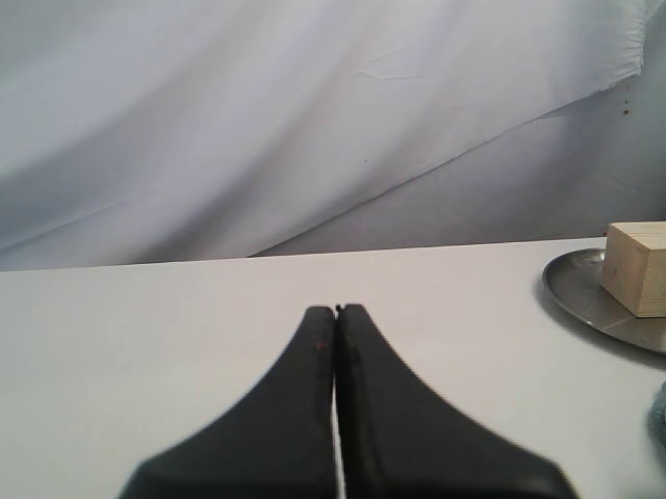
For the fingers to line up with the cube at pixel (637, 267), the hand should shift twenty-five centimetres right.
The remaining forward travel before the fingers are even with the cube at pixel (637, 267) is twenty-nine centimetres.
